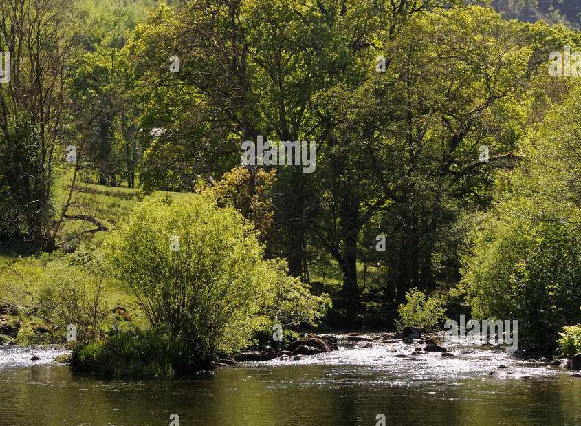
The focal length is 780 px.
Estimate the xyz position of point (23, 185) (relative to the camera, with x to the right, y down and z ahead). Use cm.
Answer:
(-1887, -194, 5496)

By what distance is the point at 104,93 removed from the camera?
61712 millimetres

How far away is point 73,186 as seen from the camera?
57.5 meters

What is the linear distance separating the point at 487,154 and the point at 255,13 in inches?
758

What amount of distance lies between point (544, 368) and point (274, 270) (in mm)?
12407

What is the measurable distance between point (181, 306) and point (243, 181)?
1448cm

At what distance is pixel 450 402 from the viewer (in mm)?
23438

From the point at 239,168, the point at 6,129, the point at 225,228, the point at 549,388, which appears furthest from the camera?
the point at 6,129

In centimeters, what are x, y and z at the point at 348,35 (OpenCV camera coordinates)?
(410, -1245, 5467)

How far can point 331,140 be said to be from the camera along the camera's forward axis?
5678cm

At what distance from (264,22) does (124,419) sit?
128 ft

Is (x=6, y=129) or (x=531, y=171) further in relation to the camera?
(x=6, y=129)

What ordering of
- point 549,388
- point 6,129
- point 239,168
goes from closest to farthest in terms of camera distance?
point 549,388 → point 239,168 → point 6,129

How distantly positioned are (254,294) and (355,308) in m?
25.0

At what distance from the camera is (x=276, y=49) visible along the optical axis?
54753 millimetres

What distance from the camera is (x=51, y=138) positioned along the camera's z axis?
5581cm

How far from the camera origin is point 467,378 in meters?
28.9

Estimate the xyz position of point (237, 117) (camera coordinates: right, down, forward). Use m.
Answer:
(-3.77, -6.81, 55.53)

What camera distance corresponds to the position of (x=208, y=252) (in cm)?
3037

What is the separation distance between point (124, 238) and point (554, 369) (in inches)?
699

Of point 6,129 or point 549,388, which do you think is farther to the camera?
point 6,129

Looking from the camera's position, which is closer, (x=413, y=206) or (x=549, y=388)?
(x=549, y=388)

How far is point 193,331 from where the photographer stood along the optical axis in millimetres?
31374
